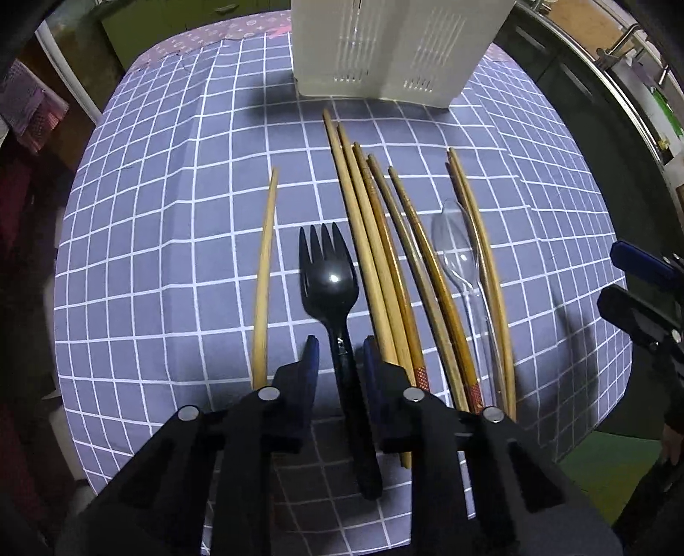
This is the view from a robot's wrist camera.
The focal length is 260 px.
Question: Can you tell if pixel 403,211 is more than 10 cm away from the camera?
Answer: Yep.

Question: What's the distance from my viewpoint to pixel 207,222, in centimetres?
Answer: 14.4 cm.

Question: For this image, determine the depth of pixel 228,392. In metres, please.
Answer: 0.125 m.

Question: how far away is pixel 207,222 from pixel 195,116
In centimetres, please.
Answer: 10.6 cm.

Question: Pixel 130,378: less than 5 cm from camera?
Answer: Nope.

